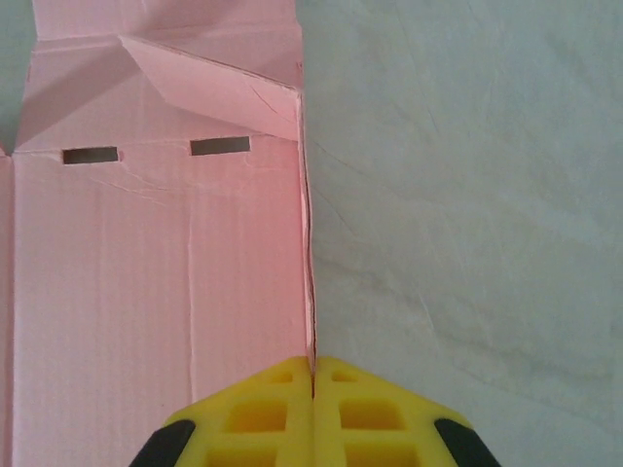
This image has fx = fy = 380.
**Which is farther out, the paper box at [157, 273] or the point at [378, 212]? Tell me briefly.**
The point at [378, 212] lies farther out.

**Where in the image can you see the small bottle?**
No small bottle in view, so I can't say.

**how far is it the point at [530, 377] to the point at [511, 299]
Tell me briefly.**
Roughly 35 mm.

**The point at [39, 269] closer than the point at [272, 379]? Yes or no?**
No

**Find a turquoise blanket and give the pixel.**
I don't see a turquoise blanket.

